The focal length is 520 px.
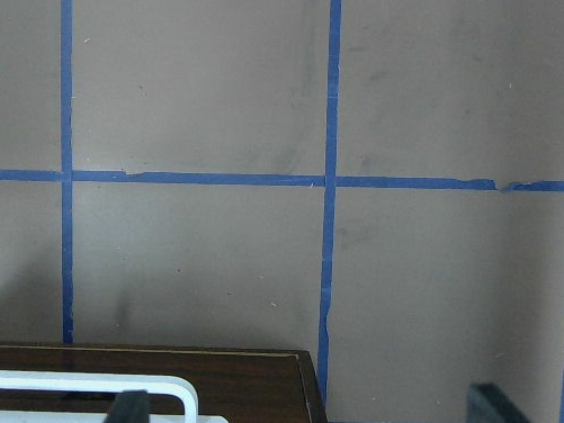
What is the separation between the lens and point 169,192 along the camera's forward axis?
1.571 ft

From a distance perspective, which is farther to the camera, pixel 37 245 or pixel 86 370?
pixel 37 245

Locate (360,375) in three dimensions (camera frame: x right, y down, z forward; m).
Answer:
(0.075, 0.157, 0.503)

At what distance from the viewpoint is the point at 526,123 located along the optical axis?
48.5 centimetres

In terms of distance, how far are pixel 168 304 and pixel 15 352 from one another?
5.54 inches

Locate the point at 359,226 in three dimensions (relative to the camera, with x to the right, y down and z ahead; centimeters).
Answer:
(7.2, 1.4, 48.9)

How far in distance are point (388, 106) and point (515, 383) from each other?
0.292 meters

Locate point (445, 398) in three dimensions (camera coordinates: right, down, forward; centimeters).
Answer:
(15.7, 18.1, 50.9)

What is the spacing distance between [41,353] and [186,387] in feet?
0.657

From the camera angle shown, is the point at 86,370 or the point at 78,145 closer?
the point at 86,370

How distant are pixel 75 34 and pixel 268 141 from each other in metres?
0.197

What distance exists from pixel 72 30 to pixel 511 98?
1.319 feet

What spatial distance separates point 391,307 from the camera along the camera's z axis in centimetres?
49.8

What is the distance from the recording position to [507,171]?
0.489 m

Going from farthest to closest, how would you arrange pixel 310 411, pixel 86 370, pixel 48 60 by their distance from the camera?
pixel 48 60 > pixel 86 370 > pixel 310 411

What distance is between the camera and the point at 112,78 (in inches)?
18.39

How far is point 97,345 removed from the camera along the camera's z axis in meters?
0.484

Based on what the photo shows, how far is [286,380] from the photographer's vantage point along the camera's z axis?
0.428m

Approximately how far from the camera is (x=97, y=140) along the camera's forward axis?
472 mm

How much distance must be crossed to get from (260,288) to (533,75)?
0.316 metres

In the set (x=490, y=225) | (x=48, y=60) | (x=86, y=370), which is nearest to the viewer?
(x=86, y=370)

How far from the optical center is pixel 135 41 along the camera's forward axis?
0.465 metres

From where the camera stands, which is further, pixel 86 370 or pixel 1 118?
pixel 1 118
